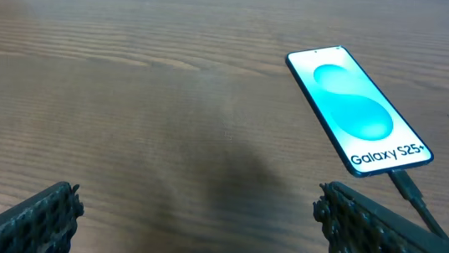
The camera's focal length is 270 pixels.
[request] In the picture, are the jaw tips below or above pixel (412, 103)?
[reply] below
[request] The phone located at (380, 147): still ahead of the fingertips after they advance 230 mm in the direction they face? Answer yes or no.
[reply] no
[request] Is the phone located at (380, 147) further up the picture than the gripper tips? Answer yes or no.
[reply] yes
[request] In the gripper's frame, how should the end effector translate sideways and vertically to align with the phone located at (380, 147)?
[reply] 163 mm to the right, 66 mm down
